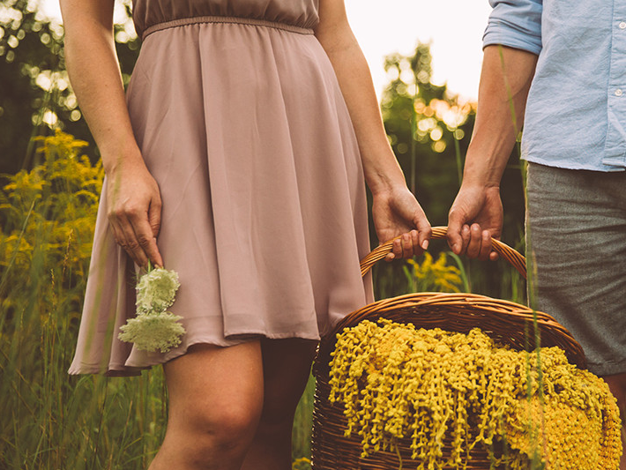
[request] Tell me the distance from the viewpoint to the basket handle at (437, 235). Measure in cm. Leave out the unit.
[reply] 230.9
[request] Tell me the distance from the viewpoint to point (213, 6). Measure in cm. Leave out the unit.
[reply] 208.8
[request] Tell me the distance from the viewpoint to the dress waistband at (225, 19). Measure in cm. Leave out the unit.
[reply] 210.8
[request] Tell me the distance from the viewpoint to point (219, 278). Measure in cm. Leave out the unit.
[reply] 197.1
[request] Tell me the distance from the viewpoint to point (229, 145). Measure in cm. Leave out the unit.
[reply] 205.5
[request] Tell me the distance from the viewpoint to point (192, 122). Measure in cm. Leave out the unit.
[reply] 204.9
